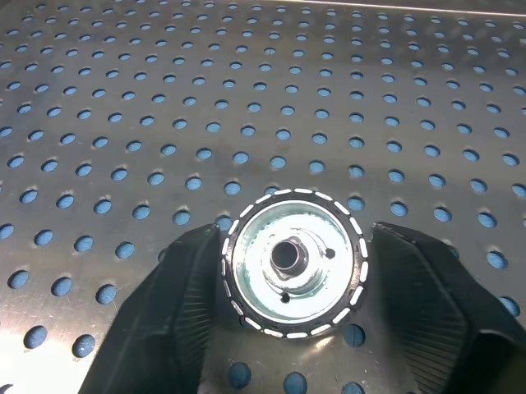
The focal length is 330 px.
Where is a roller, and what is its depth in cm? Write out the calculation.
Pixel: (292, 261)
Edges: (288, 188), (300, 337)
Apparent size = √((300 - 288)² + (337 - 188)²) = 149 px
Actual size ≈ 4.4 cm
Depth = focal length × actual size / apparent size = 330 × 4.4 / 149 = 9.7 cm
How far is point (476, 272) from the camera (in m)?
0.109
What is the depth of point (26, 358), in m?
0.096
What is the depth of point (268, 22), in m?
0.195
